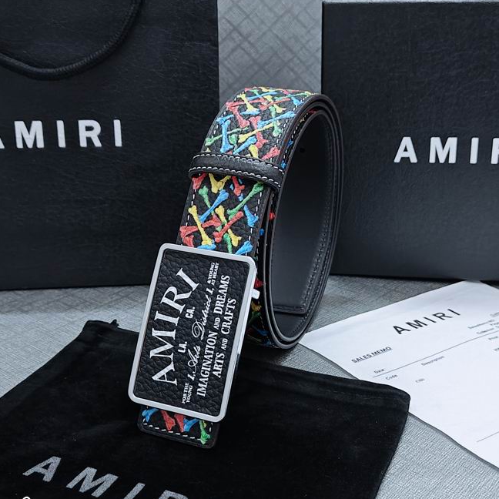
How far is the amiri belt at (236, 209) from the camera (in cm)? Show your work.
Edges: (284, 89), (211, 447)
Actual size ≈ 18.8 cm
Size in the image = √((284 − 211)² + (447 − 89)²) = 365 px
Focal length ≈ 780 px
Distance from the camera = focal length × actual size ÷ size in the image = 780 × 18.8 ÷ 365 = 40.2 cm
